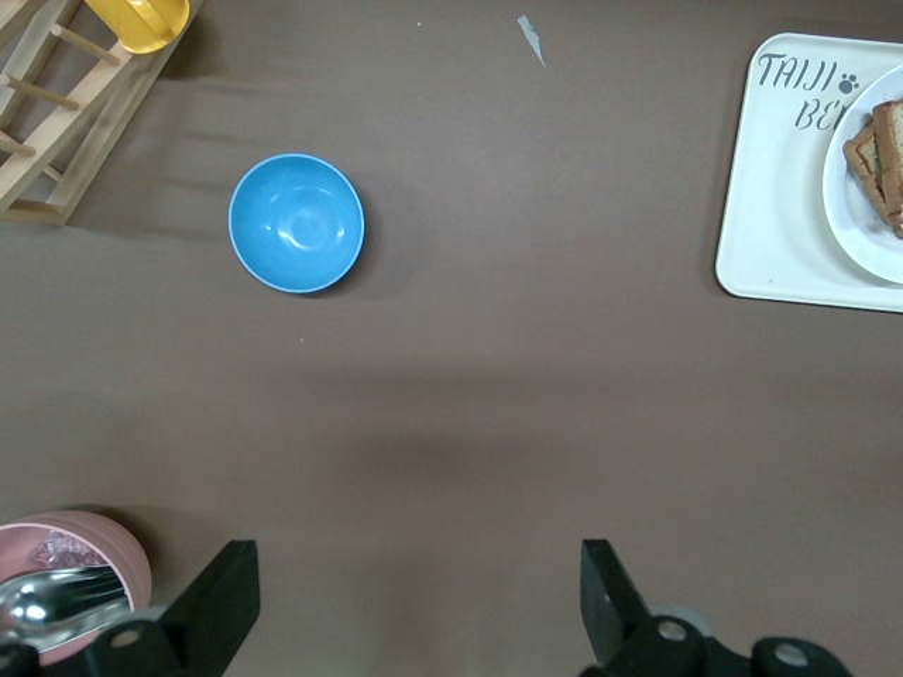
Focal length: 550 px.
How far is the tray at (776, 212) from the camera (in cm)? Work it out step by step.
Physical size: about 26.5 cm
Edges: (807, 302), (832, 38)
Apparent size = sqrt((832 - 807)^2 + (302 - 38)^2) = 265 px
Distance from the camera = focal length * physical size / apparent size = 550 * 26.5 / 265 = 55.0 cm
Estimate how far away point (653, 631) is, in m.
0.104
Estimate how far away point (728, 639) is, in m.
0.657
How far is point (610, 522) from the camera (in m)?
0.636
